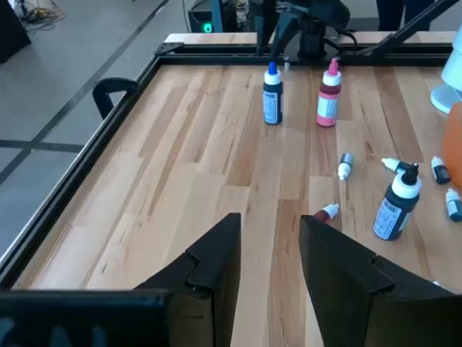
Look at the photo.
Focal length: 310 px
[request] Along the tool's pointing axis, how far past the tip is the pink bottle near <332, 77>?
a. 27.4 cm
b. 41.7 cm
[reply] b.
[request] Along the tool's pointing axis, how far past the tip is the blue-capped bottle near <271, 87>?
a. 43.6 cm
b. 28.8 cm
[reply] a.
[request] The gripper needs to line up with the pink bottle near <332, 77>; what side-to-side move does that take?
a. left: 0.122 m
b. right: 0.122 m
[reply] b.
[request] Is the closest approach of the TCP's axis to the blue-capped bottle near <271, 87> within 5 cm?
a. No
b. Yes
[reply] b.
